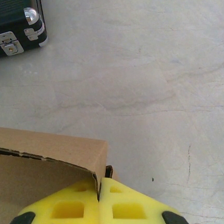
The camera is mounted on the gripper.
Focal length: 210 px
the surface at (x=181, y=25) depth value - 32.2 cm
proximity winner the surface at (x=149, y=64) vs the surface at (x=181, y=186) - the surface at (x=181, y=186)
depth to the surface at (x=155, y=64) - 29.5 cm
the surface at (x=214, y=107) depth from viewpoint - 26.3 cm
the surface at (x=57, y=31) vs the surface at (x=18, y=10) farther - the surface at (x=57, y=31)
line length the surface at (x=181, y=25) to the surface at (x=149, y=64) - 8.8 cm
